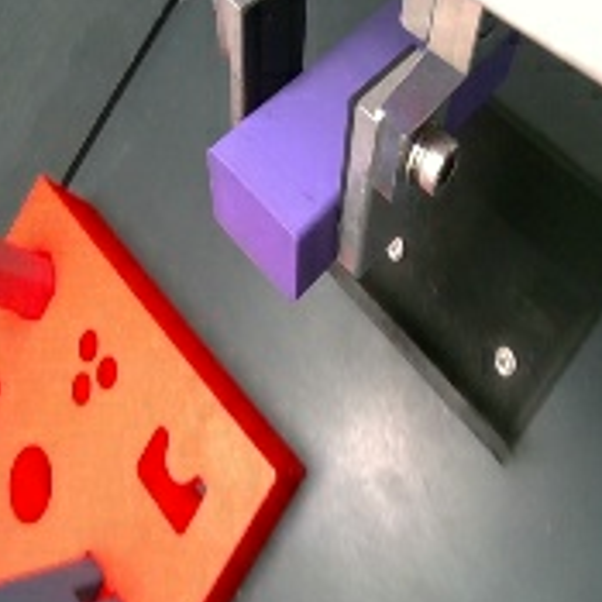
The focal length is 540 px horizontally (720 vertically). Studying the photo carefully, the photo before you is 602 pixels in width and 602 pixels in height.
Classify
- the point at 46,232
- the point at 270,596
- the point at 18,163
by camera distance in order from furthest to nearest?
the point at 18,163 → the point at 46,232 → the point at 270,596

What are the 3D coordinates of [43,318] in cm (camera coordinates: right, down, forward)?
(-16.8, 0.8, 34.3)

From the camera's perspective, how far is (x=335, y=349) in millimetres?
327

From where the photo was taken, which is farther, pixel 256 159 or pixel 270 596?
pixel 270 596

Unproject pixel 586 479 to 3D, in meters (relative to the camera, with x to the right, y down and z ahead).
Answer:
(0.143, 0.067, 0.275)

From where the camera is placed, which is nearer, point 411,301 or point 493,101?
point 493,101

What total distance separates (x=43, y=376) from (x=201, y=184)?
0.464ft

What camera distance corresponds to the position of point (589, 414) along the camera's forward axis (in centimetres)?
27.8

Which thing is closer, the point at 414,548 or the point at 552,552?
the point at 552,552

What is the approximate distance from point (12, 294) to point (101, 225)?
0.264ft

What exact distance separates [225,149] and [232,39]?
22 mm

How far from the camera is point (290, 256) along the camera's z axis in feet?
0.455

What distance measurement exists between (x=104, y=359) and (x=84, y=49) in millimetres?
183

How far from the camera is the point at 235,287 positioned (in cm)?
35.5

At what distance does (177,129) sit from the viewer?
38.8cm

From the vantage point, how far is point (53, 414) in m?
0.329

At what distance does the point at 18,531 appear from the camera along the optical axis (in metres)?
0.326

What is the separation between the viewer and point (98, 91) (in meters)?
0.399

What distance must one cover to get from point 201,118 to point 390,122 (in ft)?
0.953

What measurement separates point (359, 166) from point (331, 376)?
0.682 ft

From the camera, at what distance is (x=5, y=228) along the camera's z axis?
1.338 feet

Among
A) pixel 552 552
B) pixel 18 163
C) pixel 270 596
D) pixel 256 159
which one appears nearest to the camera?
pixel 256 159

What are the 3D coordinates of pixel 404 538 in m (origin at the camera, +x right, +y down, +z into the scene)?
(0.057, 0.098, 0.300)
